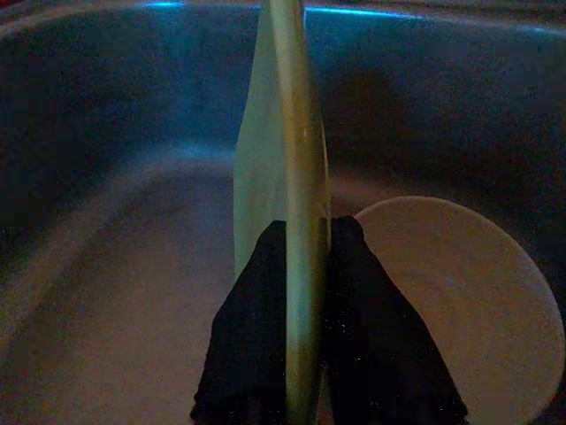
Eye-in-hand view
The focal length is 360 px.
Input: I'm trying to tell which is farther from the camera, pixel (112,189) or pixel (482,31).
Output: pixel (112,189)
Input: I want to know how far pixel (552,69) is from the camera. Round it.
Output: 23 cm
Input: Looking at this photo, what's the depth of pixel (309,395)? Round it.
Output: 6 cm
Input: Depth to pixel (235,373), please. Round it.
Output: 6 cm
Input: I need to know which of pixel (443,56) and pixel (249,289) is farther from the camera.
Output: pixel (443,56)
